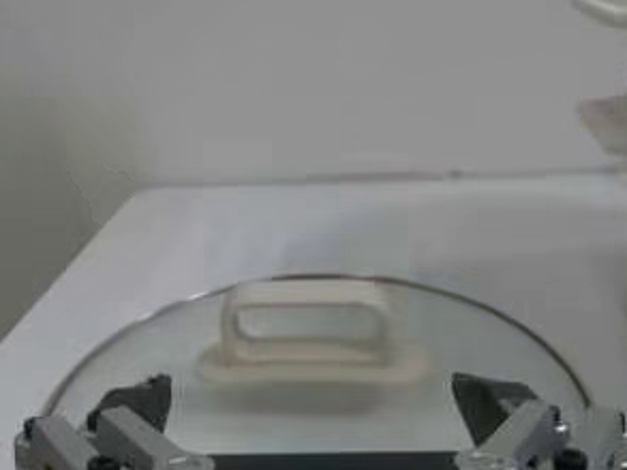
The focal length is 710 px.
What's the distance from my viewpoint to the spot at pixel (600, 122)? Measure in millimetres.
371 millimetres

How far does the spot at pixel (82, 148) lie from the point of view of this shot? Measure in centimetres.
70.4 centimetres

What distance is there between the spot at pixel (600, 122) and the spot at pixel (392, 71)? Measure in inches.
12.2 inches

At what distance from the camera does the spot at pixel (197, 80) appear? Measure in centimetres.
67.1 centimetres

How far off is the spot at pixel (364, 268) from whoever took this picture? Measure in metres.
0.522 metres

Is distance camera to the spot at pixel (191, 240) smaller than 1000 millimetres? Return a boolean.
true

